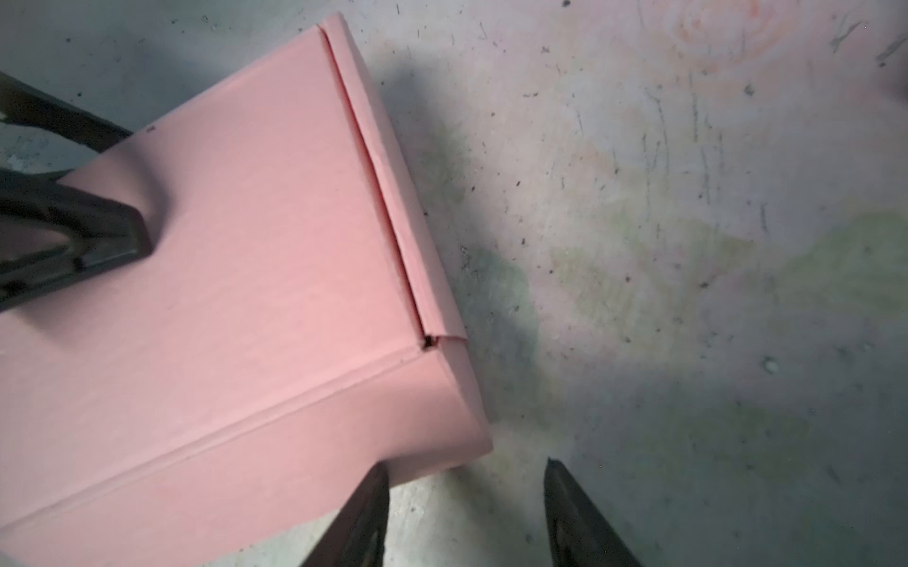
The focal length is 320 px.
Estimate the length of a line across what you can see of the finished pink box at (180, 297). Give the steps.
True span ≈ 13.2 cm
Endpoints: (121, 143), (271, 534)
Span in pixels = √((271 − 121)² + (534 − 143)²) = 419 px
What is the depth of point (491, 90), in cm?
13.2
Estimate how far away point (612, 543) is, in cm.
6.5
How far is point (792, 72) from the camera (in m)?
0.111
